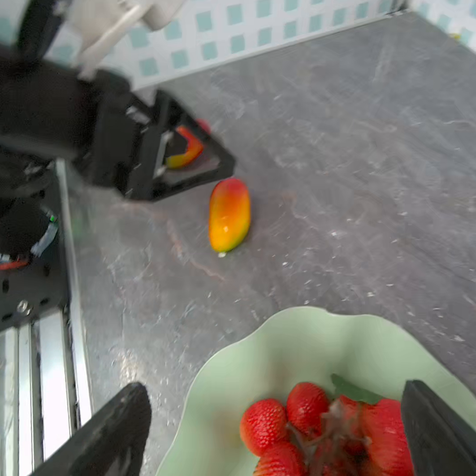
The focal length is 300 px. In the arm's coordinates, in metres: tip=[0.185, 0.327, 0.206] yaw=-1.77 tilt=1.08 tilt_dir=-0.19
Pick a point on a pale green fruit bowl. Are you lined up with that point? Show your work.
Pale green fruit bowl: pixel (310, 343)
Where the gripper would land if lowered straight down: (274, 434)
Gap right in the image ≈ 0.032 m
Gap up in the image ≈ 0.063 m
Image right, in the arm's axes = (cos(yaw), sin(yaw)) = (cos(-1.77), sin(-1.77)) = (-0.198, -0.980)
Image up, in the arm's axes = (-sin(yaw), cos(yaw)) = (0.980, -0.198)
Move = gap right · image right + gap up · image up = 0.032 · (-0.198, -0.980) + 0.063 · (0.980, -0.198) = (0.055, -0.044) m
Goal = tip + move = (0.185, 0.327) + (0.055, -0.044) = (0.240, 0.283) m
Length of the move = √(0.055² + (-0.044)²) = 0.070 m
Lined up (within 0.02 m)? 0.070 ≥ 0.02, so no
